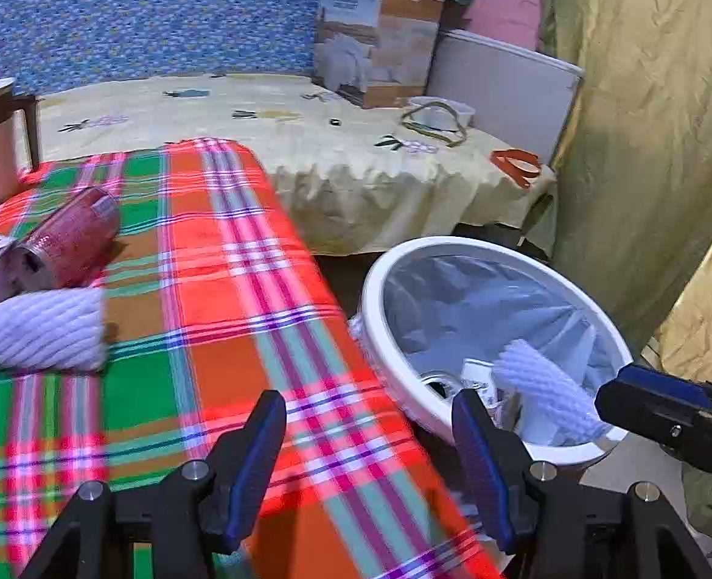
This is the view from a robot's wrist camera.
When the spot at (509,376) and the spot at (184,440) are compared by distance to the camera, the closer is the spot at (184,440).
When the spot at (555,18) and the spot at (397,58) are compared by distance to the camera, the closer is the spot at (555,18).
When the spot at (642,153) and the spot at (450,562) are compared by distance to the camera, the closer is the spot at (450,562).
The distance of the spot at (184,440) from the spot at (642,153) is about 106.4cm.
